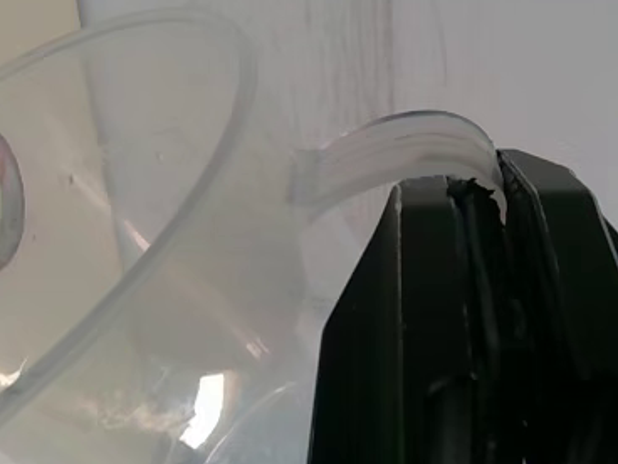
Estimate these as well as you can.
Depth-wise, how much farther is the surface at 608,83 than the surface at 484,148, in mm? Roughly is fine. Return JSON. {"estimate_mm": 454}
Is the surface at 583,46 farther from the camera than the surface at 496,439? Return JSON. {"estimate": true}
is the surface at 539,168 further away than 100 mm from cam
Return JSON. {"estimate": false}
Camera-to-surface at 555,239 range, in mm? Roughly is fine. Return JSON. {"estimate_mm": 65}
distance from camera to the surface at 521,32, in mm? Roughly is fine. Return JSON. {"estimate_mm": 535}
